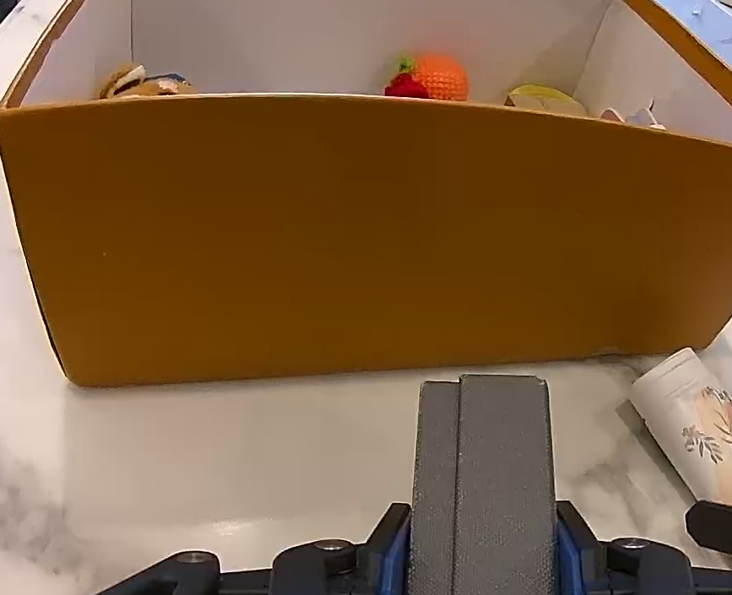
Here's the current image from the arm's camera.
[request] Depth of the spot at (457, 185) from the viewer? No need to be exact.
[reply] 0.17 metres
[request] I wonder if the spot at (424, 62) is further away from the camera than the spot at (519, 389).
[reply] yes
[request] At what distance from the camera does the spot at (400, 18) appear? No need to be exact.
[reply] 0.37 metres
